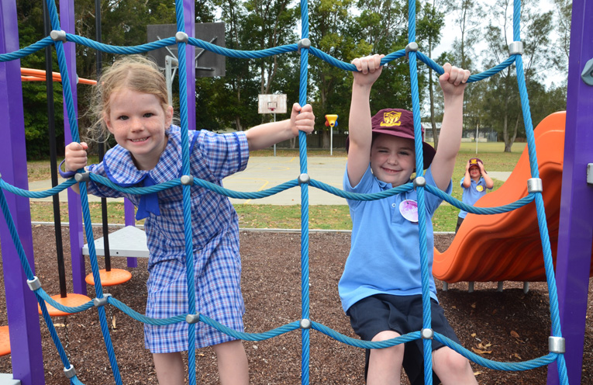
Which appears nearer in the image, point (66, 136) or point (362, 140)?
point (362, 140)

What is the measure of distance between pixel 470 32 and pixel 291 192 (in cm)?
2586

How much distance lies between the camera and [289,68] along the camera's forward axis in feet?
80.0

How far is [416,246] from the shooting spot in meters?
1.47

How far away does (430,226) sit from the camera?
149 cm

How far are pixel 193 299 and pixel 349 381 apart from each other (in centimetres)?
94

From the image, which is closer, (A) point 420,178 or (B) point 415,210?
(A) point 420,178

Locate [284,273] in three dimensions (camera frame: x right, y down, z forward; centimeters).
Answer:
(-9, 58, 325)

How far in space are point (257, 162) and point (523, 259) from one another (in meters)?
12.6

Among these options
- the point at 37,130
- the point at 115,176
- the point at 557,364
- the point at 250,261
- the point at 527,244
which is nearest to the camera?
the point at 557,364

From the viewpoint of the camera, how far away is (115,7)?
18766mm

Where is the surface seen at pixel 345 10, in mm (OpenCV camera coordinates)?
(2580, -9602, 23922)

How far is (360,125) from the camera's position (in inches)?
55.4

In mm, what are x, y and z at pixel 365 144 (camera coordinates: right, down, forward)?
(220, -152, 1445)

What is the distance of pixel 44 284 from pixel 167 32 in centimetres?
448

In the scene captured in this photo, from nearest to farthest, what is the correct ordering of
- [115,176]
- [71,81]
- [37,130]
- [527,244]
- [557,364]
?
[557,364] → [115,176] → [527,244] → [71,81] → [37,130]

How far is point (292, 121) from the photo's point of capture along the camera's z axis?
1294 mm

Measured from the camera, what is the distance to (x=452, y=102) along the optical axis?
4.43 feet

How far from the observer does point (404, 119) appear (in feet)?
5.08

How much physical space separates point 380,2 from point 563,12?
11.7 metres

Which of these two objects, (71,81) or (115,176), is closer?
(115,176)

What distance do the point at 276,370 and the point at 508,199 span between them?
121cm

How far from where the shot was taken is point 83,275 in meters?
2.64
